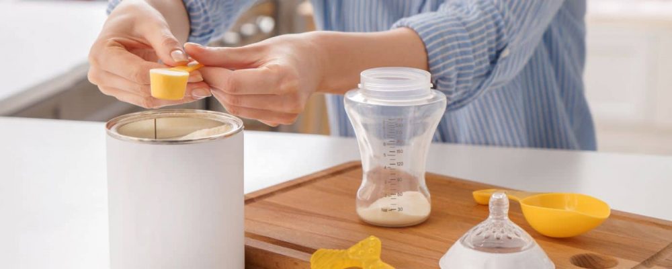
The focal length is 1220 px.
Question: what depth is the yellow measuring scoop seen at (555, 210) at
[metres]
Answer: About 1.092 m.

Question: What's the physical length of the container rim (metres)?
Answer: About 0.115 m.

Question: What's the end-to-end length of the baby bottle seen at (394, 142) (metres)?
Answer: About 0.148 m.

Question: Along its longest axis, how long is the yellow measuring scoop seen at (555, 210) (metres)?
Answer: About 0.122 m.

